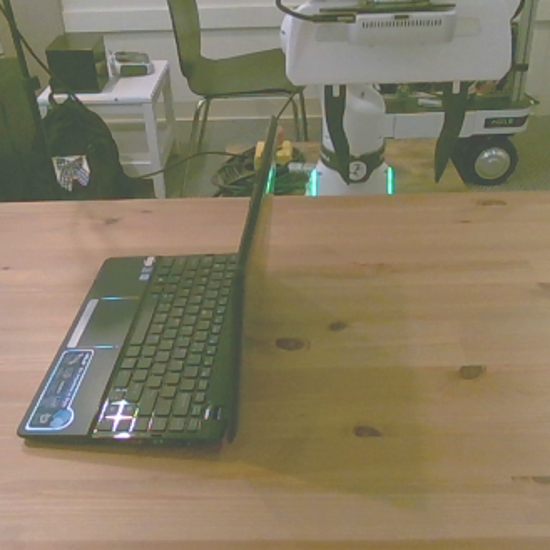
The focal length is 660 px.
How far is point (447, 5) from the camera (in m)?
0.553
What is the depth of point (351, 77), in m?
0.589
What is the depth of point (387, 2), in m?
0.548
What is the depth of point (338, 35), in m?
0.578
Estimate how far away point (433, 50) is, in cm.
57.0
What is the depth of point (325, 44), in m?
0.580
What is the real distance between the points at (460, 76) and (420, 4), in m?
0.073
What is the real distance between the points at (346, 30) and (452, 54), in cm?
9.3
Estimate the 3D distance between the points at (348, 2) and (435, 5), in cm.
7.4
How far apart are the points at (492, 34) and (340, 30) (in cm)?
12.8
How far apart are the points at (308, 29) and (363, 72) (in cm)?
6.2
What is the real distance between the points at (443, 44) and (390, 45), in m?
0.045
